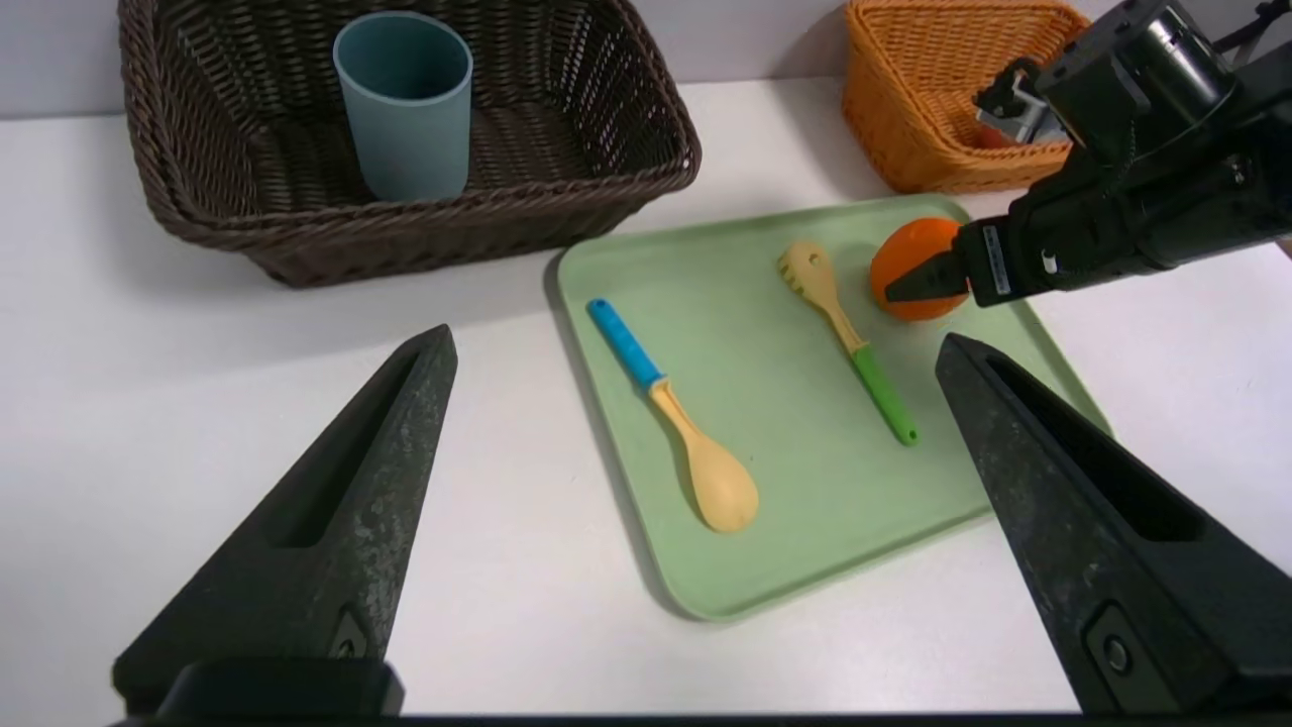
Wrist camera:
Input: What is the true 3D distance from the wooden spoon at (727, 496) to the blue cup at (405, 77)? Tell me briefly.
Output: roughly 32.5cm
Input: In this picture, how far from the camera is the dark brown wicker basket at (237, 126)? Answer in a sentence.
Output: It's roughly 42.6cm from the lens.
